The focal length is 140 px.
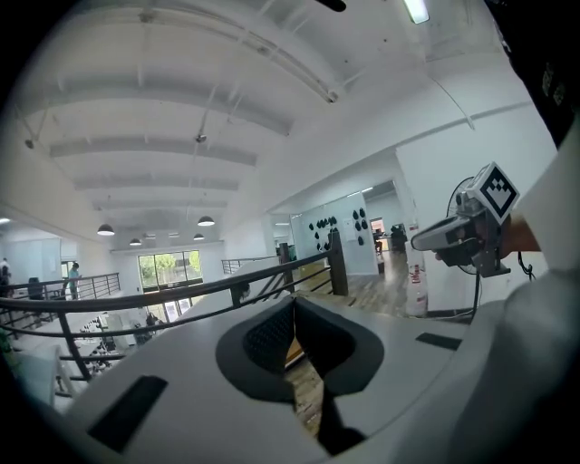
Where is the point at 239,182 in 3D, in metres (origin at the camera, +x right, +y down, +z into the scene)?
(-1.862, -1.732, 4.585)

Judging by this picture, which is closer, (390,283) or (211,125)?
(211,125)

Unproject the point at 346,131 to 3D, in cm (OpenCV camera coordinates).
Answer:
(83.8, -151.5, 174.3)

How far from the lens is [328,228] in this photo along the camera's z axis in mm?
4330

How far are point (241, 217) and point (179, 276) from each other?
15.434ft

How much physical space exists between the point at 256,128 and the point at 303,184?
1491 mm

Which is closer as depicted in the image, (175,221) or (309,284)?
(309,284)

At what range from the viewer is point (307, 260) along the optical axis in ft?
5.213

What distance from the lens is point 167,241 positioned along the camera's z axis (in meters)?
4.563

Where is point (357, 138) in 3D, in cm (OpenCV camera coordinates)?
(94.5, -133.4, 163.8)

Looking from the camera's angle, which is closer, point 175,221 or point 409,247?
point 409,247

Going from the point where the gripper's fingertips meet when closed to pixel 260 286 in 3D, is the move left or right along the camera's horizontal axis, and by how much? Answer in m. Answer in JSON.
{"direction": "left", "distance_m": 0.635}

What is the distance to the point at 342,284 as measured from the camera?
199.7cm

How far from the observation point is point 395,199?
211.59 inches

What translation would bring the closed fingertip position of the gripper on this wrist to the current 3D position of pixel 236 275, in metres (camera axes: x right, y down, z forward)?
(-1.023, 0.769, 2.267)

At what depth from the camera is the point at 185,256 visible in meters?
5.706

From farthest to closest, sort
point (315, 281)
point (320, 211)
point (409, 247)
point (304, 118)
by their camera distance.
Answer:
1. point (320, 211)
2. point (315, 281)
3. point (304, 118)
4. point (409, 247)

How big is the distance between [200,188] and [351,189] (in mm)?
4812

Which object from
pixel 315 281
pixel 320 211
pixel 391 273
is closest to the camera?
pixel 391 273

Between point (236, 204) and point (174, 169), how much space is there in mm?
2356

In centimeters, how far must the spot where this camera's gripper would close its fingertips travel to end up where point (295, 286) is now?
393.1

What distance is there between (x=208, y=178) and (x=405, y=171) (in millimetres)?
4936

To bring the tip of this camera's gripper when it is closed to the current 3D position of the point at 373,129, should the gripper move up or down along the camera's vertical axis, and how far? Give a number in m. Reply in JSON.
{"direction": "up", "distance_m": 1.437}

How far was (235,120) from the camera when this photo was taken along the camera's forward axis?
77.89 inches

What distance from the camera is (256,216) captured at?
3.921 m

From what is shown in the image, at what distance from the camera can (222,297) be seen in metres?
2.089

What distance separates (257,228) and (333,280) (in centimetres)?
286.8
